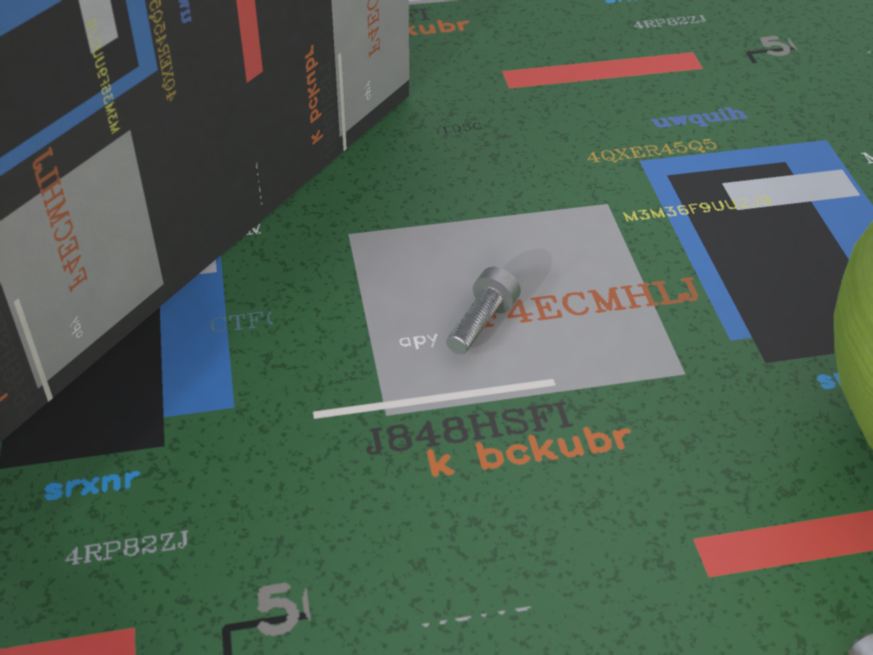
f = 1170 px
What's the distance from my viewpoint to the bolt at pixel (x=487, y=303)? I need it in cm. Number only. 24.3
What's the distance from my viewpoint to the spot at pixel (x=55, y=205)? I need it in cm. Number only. 21.1
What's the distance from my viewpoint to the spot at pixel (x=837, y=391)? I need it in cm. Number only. 23.6
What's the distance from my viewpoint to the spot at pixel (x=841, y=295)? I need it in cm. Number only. 20.6
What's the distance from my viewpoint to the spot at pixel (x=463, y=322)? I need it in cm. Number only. 23.9
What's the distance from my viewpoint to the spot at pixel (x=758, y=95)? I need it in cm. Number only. 30.9
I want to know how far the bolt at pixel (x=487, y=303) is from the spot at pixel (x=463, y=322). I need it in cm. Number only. 0.8
